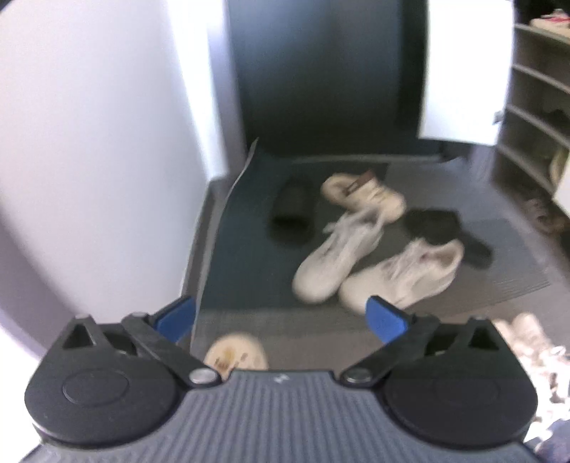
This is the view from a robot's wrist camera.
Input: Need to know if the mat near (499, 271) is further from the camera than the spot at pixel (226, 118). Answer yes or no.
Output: no
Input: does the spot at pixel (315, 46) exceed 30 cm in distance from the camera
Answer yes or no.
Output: yes
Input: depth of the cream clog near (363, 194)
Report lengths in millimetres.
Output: Roughly 696 mm.
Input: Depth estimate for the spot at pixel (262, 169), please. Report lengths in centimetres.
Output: Looks like 89.7 cm.
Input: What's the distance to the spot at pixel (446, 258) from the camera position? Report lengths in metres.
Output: Looks like 0.486 m.
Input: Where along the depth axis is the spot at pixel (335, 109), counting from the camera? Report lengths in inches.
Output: Maybe 34.7 in.
